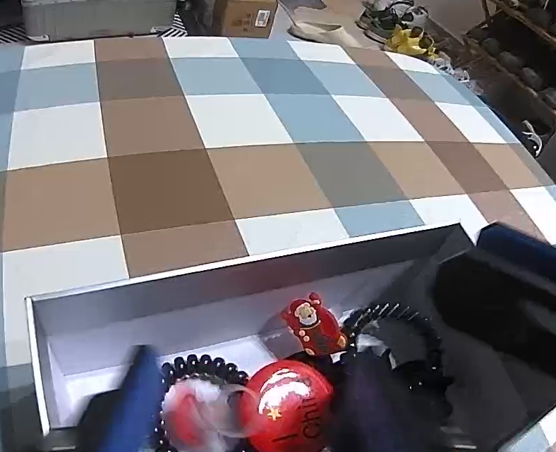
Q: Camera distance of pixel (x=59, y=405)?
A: 0.120 m
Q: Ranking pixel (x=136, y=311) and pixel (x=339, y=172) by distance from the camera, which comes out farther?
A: Pixel (x=339, y=172)
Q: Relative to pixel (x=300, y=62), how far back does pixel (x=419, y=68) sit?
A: 0.078 m
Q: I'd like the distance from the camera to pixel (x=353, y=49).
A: 0.448 m
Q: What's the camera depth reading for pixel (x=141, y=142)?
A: 0.265 m
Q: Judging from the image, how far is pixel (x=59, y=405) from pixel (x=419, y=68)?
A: 0.490 m
